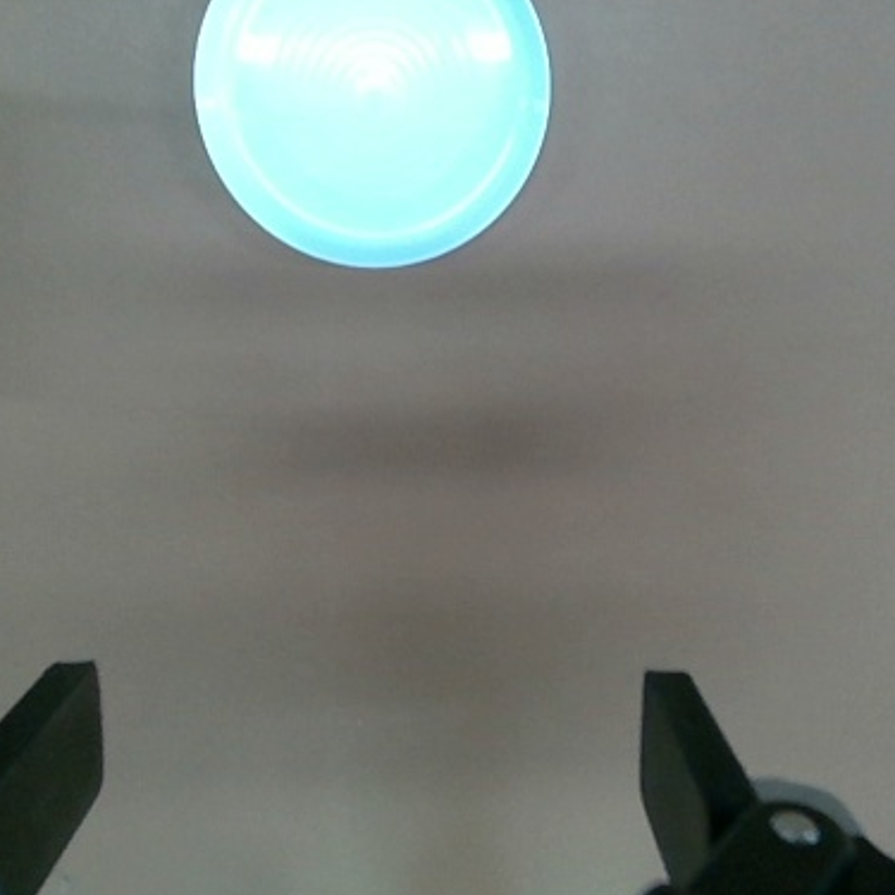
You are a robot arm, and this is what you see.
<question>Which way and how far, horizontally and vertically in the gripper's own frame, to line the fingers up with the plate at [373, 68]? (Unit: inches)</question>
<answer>The gripper should go 0.8 in left and 6.8 in up.</answer>
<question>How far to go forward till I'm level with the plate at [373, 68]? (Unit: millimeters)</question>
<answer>About 348 mm.</answer>
